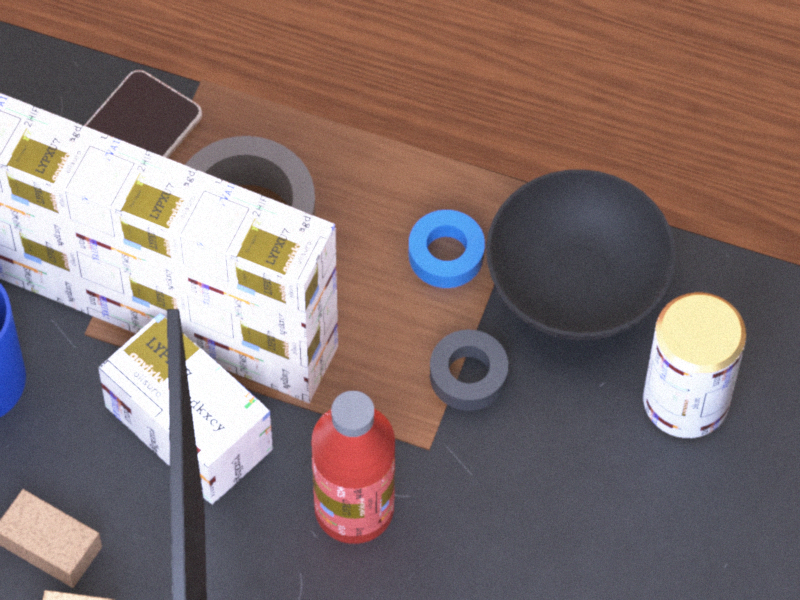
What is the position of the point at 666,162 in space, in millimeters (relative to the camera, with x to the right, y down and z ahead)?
(290, -150, 3280)

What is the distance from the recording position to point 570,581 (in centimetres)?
224.2

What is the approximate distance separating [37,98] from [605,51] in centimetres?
105.9

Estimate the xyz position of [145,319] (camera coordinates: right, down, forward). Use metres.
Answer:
(-0.194, 0.015, 2.299)

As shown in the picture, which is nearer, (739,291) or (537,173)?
(739,291)

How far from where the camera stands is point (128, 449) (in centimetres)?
228.8

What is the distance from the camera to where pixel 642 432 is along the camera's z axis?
2298 mm

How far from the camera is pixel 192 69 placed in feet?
10.924

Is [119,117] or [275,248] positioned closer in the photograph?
[275,248]

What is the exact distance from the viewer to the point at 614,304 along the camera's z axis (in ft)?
7.677

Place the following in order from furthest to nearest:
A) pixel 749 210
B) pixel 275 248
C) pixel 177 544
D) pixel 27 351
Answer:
pixel 749 210, pixel 27 351, pixel 275 248, pixel 177 544

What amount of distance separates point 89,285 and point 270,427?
18.0 centimetres

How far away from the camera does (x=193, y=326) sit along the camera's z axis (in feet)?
7.455

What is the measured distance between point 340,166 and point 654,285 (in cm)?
27.2

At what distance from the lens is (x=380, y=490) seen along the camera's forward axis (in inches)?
85.97

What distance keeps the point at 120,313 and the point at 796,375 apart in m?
0.522

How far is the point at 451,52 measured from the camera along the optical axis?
3.342m

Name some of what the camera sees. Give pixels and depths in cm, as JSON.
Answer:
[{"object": "bowl", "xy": [580, 254], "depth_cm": 236.1}, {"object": "can", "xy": [694, 364], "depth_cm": 218.9}]
